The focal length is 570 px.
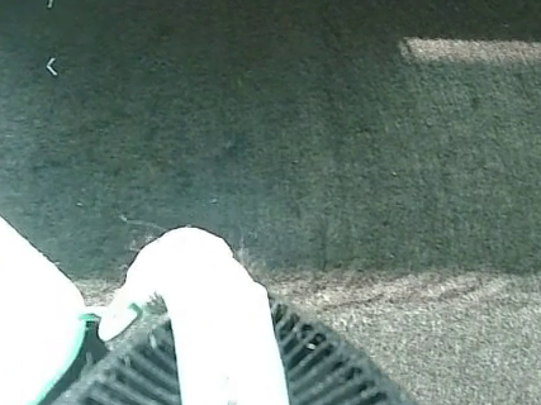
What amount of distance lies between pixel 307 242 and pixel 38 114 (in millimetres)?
116

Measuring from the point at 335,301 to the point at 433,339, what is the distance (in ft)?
0.12

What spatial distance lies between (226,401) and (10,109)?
0.18 metres

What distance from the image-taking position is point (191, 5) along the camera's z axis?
26.1 centimetres

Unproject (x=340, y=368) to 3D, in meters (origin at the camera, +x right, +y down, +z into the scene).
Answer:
(0.013, 0.030, 0.102)

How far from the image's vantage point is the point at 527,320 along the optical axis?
207mm

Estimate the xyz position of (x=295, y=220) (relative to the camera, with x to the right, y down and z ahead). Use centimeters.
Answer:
(1.0, 0.7, 21.6)

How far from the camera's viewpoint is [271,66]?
0.25 m

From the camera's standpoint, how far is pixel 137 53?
245 millimetres

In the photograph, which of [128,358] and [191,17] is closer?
[128,358]

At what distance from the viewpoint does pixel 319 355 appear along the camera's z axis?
0.347 ft

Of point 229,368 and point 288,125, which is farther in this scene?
point 288,125

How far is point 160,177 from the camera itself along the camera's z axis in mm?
219

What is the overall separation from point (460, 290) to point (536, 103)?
0.10 m

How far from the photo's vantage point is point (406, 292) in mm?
207

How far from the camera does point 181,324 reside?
10.4cm

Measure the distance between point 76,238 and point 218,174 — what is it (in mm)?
57

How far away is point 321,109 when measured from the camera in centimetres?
24.0

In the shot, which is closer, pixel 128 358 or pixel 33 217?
pixel 128 358

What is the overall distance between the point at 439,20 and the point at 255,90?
0.325 ft

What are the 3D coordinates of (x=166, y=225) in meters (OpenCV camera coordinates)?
(-0.038, 0.009, 0.209)
